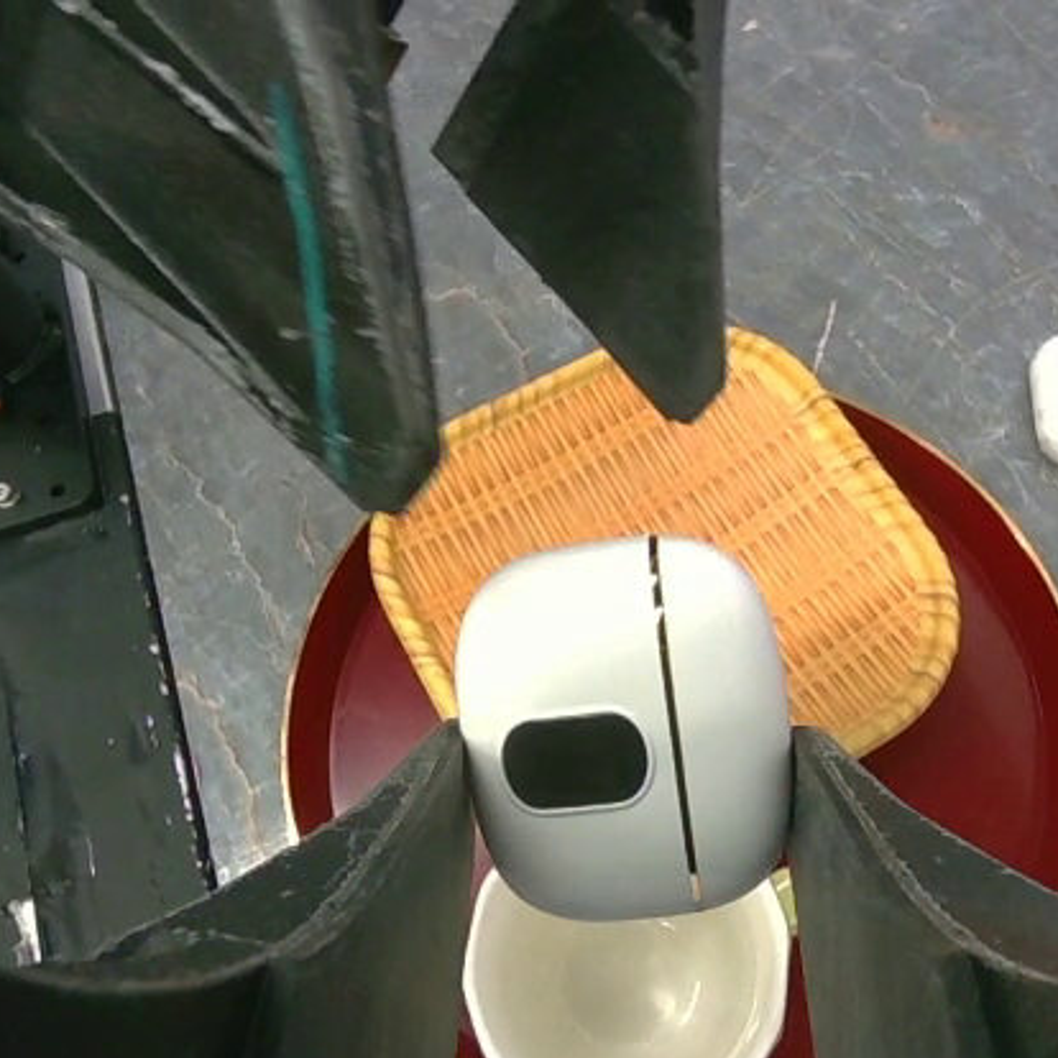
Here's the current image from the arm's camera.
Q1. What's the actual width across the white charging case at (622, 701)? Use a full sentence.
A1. A gripper closing on the white charging case at (622, 701) needs an opening of about 4 cm.

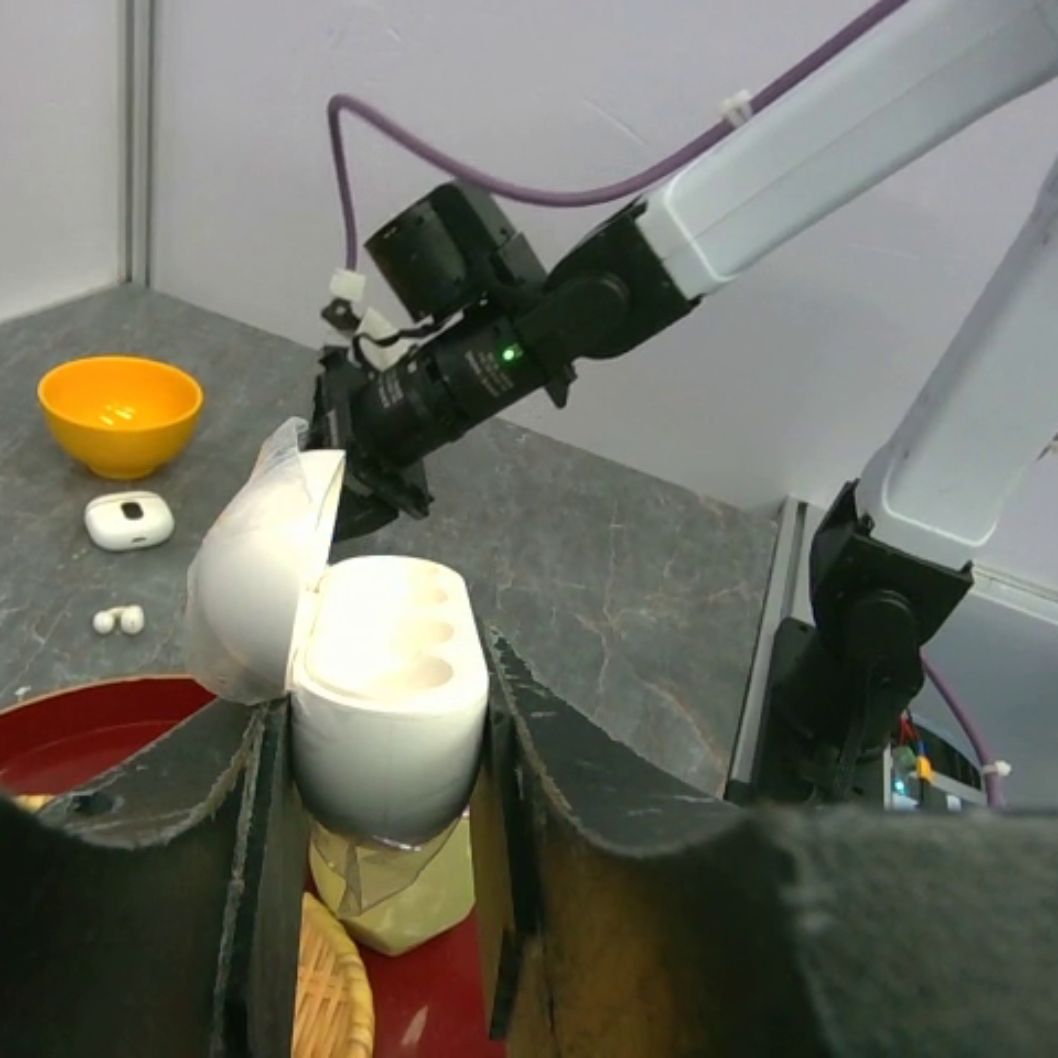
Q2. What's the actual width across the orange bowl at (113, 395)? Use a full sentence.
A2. A gripper closing on the orange bowl at (113, 395) needs an opening of about 10 cm.

